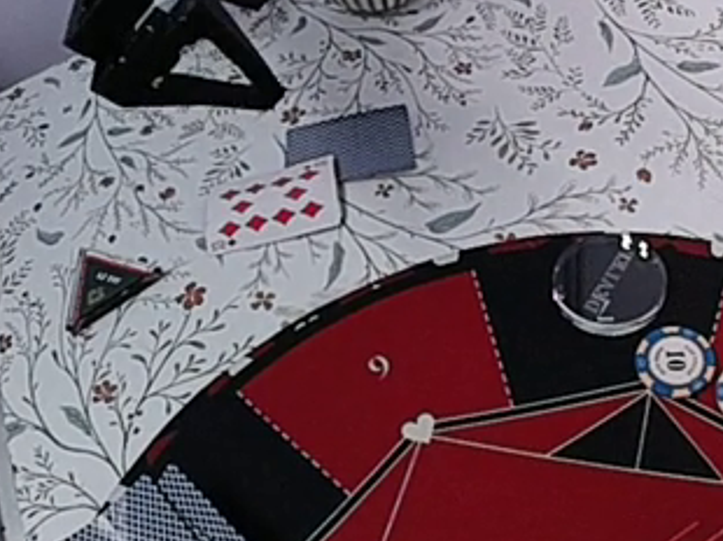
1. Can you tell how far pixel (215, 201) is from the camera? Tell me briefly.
Looks like 505 mm.
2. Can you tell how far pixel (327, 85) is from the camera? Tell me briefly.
Looks like 568 mm.
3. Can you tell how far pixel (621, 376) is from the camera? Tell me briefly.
Looks like 369 mm.
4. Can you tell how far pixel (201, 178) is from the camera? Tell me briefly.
Looks like 529 mm.
